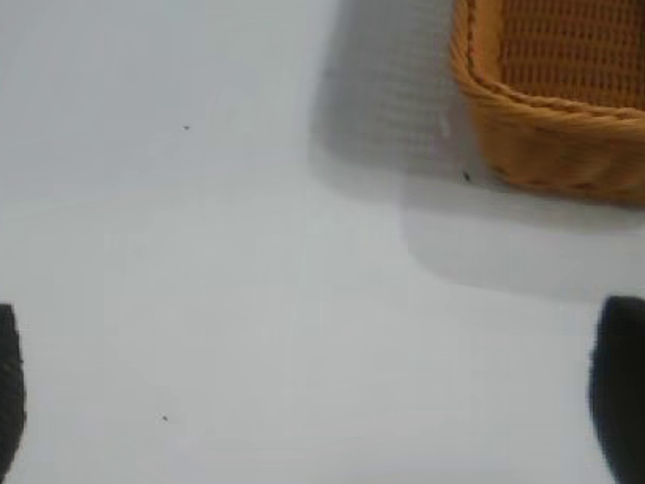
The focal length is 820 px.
Q1. distance the basket at (623, 19) and the point at (335, 151)
Round it. Say it as you would aloud.
A1. Twenty-one centimetres

Q2. Would you say the basket at (623, 19) or the point at (135, 476) is farther from the camera?
A2. The basket at (623, 19)

Q3. Is it the point at (168, 132) or the point at (509, 113) that's farther from the camera?
A3. The point at (168, 132)

